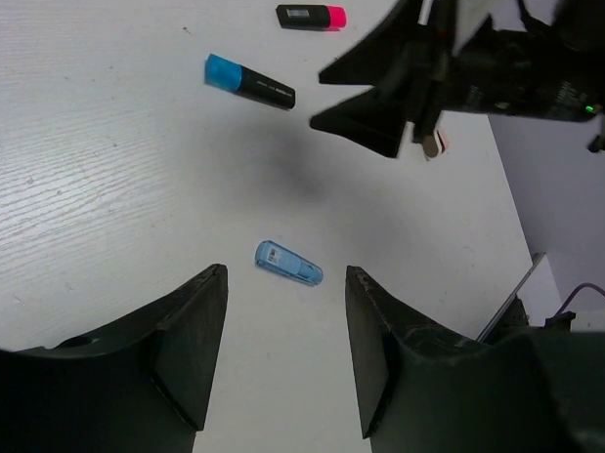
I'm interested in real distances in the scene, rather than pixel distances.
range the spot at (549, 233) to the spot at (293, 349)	70.5 cm
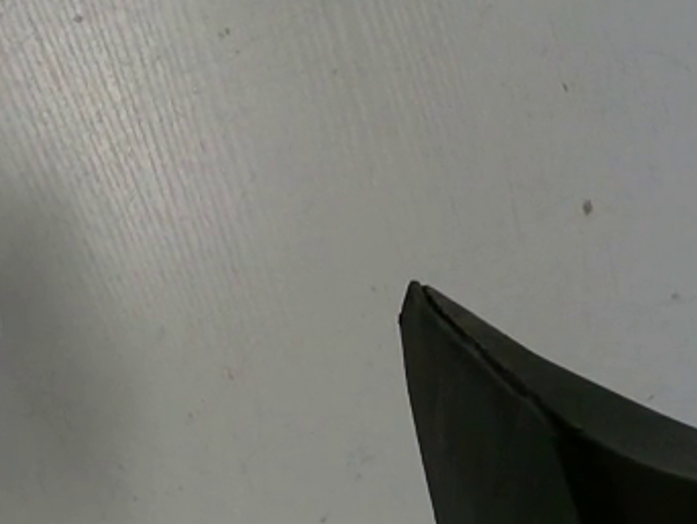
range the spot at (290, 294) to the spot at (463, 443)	20.0 cm
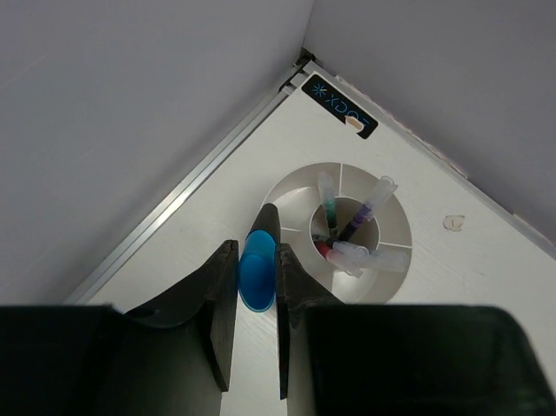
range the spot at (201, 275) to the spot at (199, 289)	1.2 cm
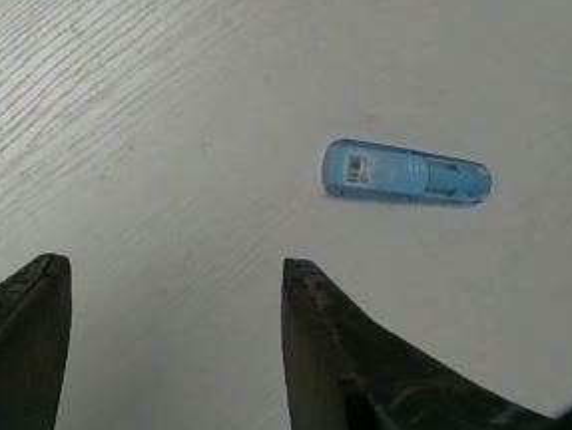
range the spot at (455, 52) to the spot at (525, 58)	3.9 cm
